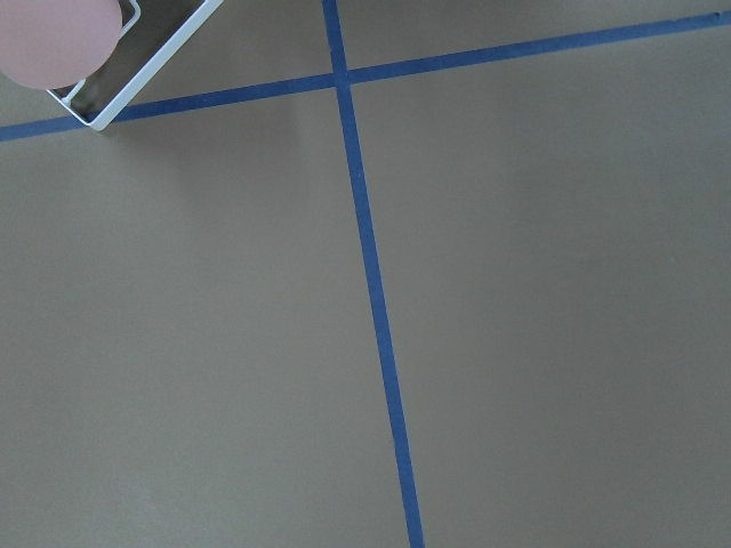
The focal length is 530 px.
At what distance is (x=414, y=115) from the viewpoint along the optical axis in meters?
0.366

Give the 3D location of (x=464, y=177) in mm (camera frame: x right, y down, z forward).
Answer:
(68, -69, 367)

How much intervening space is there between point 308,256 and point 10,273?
0.205 metres

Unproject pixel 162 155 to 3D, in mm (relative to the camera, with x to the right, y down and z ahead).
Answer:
(-139, -83, 365)

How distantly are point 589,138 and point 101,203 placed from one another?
13.36 inches

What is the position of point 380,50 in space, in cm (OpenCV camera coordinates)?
(1.0, -15.6, 36.6)

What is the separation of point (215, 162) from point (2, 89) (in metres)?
0.155

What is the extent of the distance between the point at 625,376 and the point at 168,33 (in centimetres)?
39.2

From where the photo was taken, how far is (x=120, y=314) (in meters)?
0.365

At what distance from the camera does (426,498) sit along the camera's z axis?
0.367 metres

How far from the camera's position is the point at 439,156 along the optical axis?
36.6 centimetres

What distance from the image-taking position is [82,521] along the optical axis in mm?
365

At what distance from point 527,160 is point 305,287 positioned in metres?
0.176

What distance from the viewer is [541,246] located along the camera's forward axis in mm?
367

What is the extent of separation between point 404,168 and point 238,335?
16.2 cm

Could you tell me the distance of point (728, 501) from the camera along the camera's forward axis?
0.369 meters

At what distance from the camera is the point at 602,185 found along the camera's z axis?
367 millimetres

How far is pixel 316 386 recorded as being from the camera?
1.201 ft
